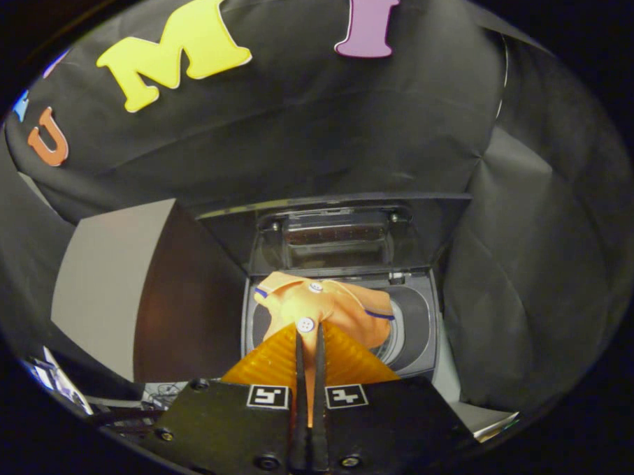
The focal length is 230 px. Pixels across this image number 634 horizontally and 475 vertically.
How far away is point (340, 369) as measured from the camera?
88 millimetres

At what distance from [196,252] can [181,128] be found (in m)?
0.389

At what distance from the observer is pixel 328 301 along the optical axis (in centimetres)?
15.7

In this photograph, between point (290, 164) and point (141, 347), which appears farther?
point (290, 164)

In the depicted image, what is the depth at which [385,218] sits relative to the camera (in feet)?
0.900

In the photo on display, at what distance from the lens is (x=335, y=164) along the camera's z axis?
0.675m

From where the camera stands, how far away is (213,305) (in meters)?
0.371

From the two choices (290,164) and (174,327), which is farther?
(290,164)

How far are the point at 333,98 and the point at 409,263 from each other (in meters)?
0.469

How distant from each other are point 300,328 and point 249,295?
358mm

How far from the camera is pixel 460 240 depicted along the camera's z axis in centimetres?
67.1

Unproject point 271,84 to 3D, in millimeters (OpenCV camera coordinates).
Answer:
(-100, -396, 382)

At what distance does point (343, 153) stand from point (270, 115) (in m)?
0.259

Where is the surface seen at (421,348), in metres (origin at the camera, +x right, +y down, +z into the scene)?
(0.195, 0.236, 0.333)

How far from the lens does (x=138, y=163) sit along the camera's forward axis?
0.498 metres

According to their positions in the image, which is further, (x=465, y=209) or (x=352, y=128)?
(x=352, y=128)

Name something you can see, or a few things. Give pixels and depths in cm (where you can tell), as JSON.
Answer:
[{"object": "black cloth wall", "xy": [293, 128], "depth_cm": 52.7}, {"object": "grey top-loading washing machine", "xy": [421, 330], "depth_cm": 35.8}, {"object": "flat pale grey panel", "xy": [104, 281]}, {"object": "small orange cloth garment", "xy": [324, 309], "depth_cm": 15.1}]

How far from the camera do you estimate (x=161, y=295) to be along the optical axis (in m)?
0.243
